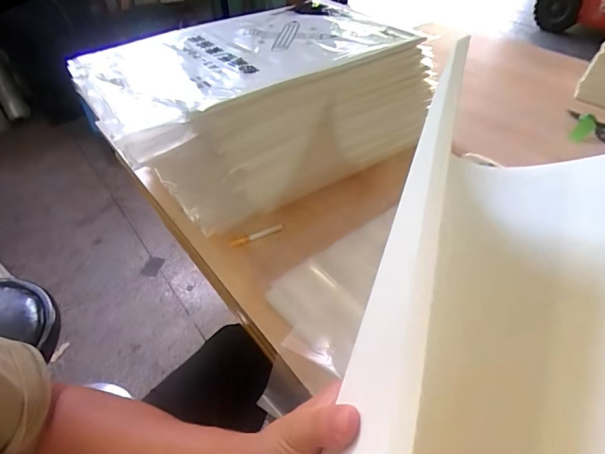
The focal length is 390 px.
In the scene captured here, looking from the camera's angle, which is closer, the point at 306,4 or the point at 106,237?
the point at 306,4

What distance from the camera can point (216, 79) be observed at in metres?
0.536

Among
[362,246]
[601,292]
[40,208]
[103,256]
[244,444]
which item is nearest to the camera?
[601,292]

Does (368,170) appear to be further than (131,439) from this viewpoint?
Yes

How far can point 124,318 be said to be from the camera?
1423 millimetres

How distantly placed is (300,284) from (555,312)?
1.015 feet

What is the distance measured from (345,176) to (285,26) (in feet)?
0.955

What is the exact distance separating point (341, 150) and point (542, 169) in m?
0.358

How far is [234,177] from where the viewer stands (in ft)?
1.766

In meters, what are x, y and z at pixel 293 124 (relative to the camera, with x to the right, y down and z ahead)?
(-0.012, -0.141, 0.532)

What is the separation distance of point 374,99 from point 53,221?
69.28 inches

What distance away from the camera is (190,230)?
0.583 m

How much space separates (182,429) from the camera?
31.7cm

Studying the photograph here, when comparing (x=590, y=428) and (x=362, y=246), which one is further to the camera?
(x=362, y=246)

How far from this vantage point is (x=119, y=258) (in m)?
1.618

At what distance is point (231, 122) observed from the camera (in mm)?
489

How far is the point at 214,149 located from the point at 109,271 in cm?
129.5

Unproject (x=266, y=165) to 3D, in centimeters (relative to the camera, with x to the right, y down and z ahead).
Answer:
(-5.2, -8.9, 55.2)

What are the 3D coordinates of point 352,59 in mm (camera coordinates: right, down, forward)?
(77, -257, 590)

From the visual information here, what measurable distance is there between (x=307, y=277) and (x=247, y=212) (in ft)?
0.508

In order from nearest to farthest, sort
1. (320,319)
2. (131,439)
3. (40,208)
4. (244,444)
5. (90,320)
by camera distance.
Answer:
(244,444), (131,439), (320,319), (90,320), (40,208)

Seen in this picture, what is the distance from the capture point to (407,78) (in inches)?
25.20

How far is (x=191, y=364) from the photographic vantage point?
0.698m
